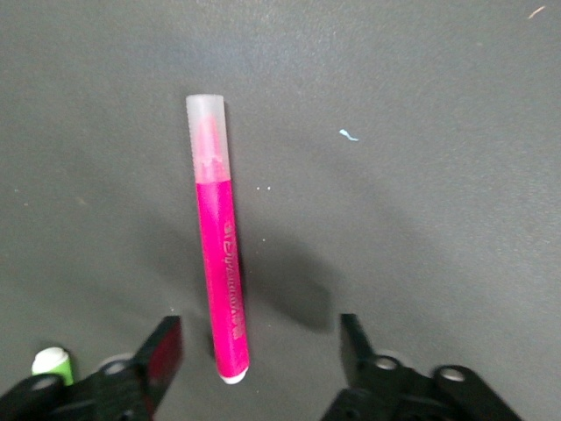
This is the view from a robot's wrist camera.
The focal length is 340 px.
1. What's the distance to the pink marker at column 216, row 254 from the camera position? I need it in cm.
Roughly 14.9 cm.
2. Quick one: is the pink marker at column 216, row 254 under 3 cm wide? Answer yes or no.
yes
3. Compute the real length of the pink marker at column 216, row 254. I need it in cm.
About 13.4 cm.
